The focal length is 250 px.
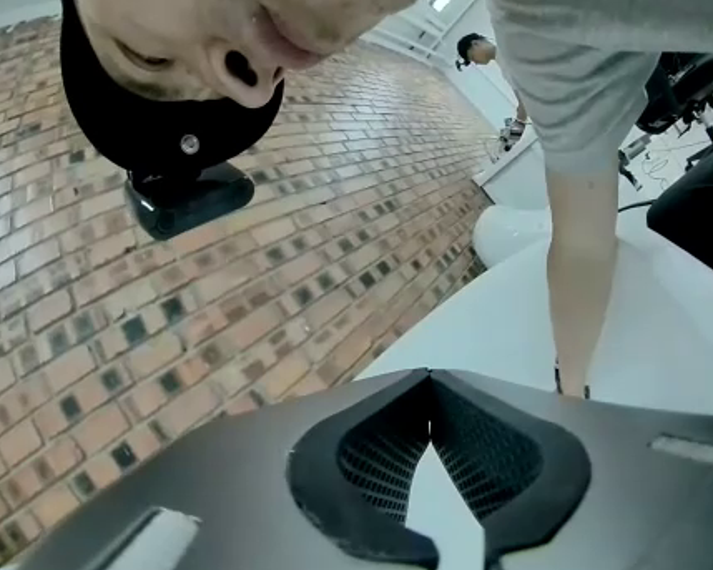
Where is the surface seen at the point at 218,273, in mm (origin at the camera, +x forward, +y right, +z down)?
(555, -309, -18)

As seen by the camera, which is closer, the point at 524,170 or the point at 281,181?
the point at 281,181

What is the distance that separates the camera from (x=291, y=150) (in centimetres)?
77.2

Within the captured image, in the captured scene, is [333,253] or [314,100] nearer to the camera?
[333,253]

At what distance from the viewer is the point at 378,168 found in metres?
0.951

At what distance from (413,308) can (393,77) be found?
5.854ft

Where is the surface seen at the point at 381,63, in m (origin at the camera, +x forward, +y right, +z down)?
(1.501, 0.109, -1.712)

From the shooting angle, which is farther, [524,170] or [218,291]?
[524,170]

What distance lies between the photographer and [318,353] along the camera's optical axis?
1.950ft

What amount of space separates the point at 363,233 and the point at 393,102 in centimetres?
110.1

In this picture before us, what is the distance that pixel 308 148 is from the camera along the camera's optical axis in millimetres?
812

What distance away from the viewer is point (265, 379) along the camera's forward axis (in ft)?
1.727

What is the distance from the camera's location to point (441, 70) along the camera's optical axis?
7.864ft

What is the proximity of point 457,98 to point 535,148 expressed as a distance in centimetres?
170.3

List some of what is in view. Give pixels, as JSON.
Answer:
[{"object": "brick wall", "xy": [132, 358]}]

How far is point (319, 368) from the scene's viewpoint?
0.583 meters

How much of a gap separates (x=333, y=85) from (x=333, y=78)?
7.5 centimetres

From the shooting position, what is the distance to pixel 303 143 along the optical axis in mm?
810
